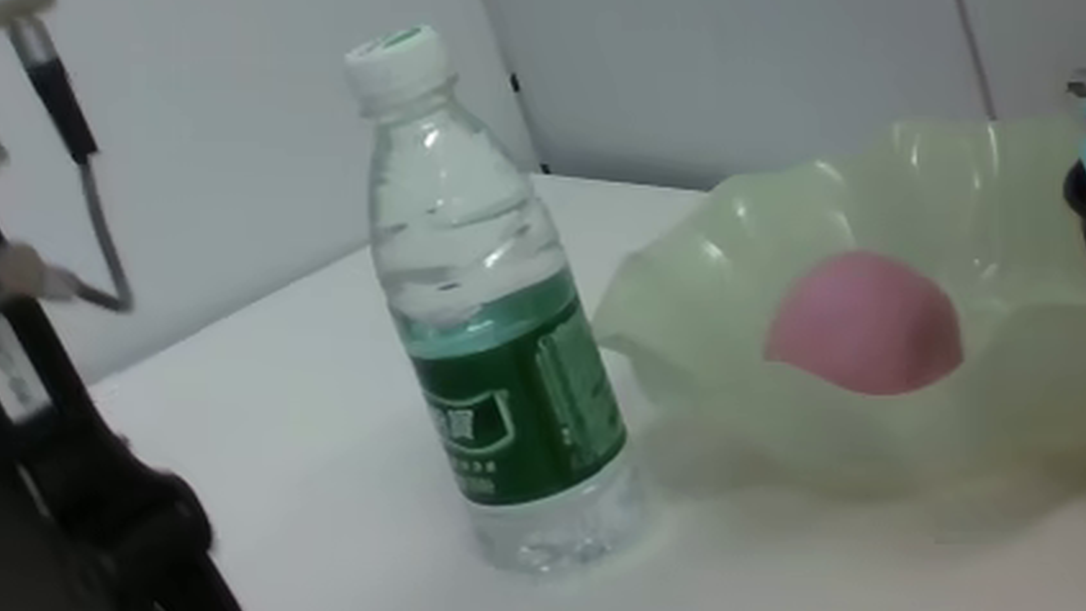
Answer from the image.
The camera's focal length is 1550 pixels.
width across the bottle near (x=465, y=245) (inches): 2.3
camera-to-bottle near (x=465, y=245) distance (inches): 18.8
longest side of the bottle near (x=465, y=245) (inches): 7.0
